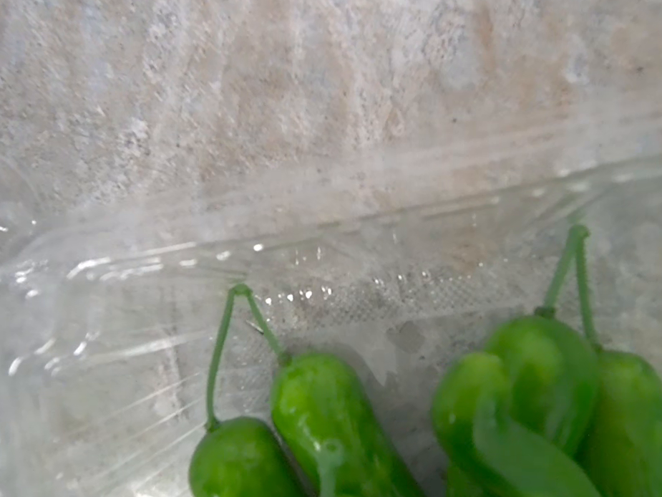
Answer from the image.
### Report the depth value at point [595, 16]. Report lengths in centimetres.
11.4 cm, roughly.

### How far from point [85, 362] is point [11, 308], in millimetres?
Roughly 28 mm in a straight line.

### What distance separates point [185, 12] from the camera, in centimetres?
It's roughly 13.6 cm from the lens.

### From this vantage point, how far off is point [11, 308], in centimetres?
Roughly 14.8 cm.

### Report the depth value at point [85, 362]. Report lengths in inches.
About 5.6 in.

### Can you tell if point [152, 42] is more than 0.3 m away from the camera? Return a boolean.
False

